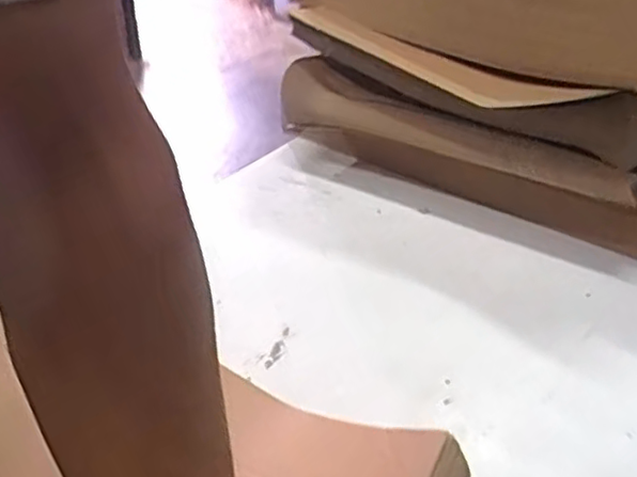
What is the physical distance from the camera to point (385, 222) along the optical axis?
2.501 feet

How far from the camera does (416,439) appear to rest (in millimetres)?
422

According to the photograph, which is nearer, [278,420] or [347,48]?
[278,420]

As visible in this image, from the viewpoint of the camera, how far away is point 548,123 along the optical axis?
64.1 centimetres

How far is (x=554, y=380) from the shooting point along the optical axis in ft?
1.883

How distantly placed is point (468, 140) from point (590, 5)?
6.80 inches

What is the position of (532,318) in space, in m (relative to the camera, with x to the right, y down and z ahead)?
(0.204, 0.077, 0.638)

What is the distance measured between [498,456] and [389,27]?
18.33 inches

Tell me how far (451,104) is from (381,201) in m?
0.151

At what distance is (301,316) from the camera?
64.4cm

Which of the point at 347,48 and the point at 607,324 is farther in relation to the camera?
the point at 347,48

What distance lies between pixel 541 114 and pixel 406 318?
238mm

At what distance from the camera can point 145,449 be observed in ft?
0.915

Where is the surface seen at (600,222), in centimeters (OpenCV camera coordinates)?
(30.3, -1.7, 70.9)

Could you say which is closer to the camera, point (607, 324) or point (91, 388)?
point (91, 388)

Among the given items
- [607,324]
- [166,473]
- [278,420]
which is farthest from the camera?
[607,324]

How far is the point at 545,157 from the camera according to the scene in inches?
25.18

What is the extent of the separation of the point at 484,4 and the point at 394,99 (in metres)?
0.136

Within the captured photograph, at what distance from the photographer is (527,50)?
667 millimetres

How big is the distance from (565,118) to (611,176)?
0.071 metres

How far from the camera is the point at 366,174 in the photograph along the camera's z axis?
0.831 metres

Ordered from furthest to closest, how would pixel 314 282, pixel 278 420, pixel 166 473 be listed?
pixel 314 282 > pixel 278 420 > pixel 166 473

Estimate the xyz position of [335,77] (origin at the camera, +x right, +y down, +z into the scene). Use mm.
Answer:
(20, -179, 758)
